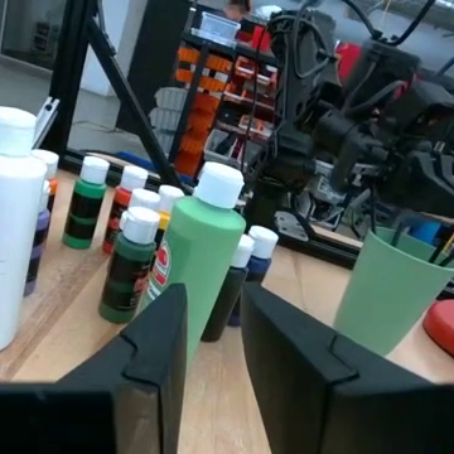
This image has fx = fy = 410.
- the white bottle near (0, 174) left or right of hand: left
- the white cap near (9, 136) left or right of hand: left
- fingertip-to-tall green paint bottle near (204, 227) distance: 141 millimeters
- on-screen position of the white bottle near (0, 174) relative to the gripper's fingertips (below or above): above
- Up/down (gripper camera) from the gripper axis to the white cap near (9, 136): up
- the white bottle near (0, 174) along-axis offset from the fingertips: 124 millimeters
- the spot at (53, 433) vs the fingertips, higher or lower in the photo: lower
